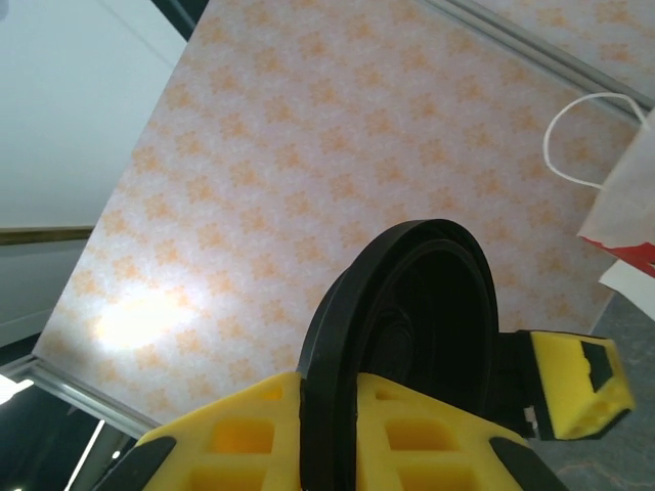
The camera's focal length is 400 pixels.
Relative to the camera, pixel [541, 239] sits at a depth of seventy-nine centimetres.
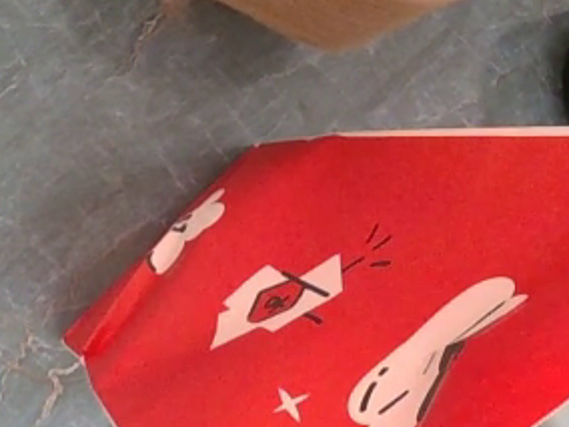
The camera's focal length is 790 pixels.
Relative to the camera, pixel [251, 71] sits at a depth of thirty-three centimetres.
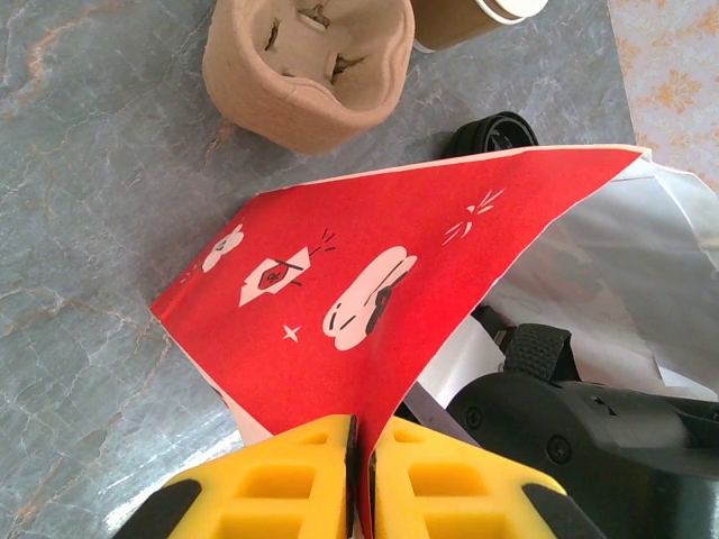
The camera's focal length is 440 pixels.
Relative to the camera, pixel [119, 480] sits at a depth of twenty-eight centimetres.
